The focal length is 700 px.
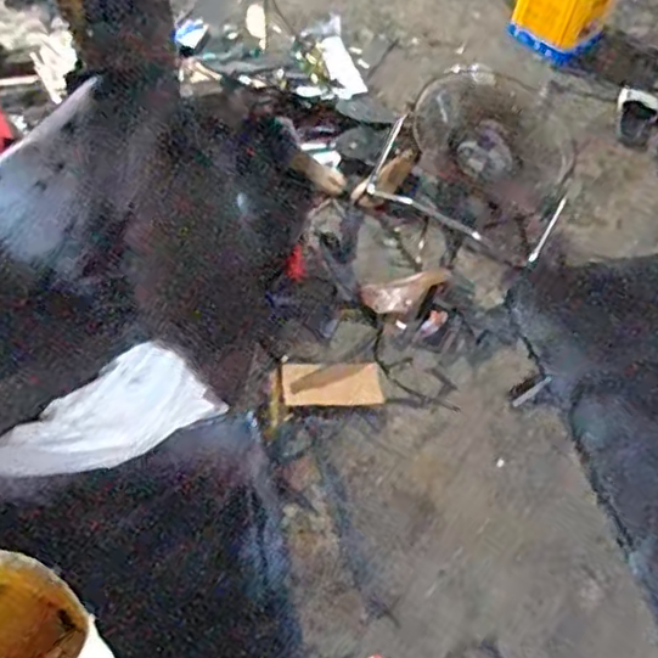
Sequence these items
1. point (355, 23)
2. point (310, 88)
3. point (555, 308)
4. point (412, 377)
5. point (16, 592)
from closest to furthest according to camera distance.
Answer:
point (16, 592) → point (412, 377) → point (555, 308) → point (310, 88) → point (355, 23)

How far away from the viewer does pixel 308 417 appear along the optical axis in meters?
1.543

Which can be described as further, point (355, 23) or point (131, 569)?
point (355, 23)

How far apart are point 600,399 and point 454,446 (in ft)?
1.178

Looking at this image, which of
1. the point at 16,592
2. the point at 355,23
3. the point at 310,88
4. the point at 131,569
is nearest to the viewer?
the point at 16,592

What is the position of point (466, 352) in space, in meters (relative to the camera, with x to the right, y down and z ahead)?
(0.325, 0.055, 1.664)

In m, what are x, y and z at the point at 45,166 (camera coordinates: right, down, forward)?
(-0.479, -0.275, 1.161)

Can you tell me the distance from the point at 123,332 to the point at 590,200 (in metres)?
1.344

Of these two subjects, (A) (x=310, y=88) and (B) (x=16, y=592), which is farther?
(A) (x=310, y=88)

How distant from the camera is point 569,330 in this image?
5.751 feet

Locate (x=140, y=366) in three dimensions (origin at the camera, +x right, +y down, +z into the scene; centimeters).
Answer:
(-27.6, 5.5, 100.9)

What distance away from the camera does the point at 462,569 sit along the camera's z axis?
1379mm

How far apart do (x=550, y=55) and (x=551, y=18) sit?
0.109m

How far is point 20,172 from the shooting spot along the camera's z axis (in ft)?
3.797

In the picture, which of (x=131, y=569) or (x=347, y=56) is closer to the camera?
(x=131, y=569)

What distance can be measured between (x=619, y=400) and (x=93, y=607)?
120.0 centimetres

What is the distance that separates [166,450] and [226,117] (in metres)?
0.837

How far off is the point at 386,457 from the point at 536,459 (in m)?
0.332

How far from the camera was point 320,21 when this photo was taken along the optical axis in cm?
231.0

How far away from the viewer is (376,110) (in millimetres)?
2118

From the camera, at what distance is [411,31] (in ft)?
7.714

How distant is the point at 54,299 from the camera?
128.0cm

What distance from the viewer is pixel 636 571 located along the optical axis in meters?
1.441
